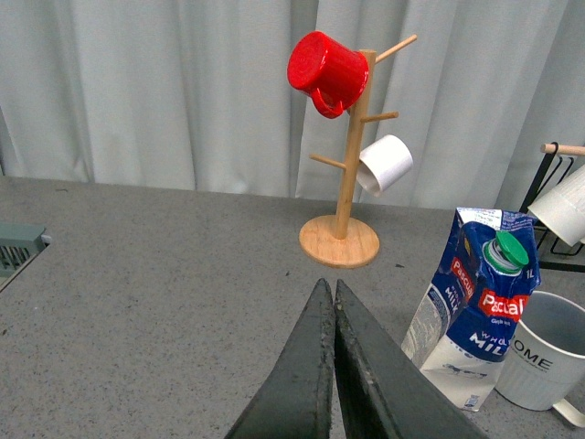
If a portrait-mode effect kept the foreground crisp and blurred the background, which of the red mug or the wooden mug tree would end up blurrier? the wooden mug tree
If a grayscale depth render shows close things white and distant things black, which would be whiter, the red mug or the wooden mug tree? the red mug
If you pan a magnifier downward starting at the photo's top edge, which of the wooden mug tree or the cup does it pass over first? the cup
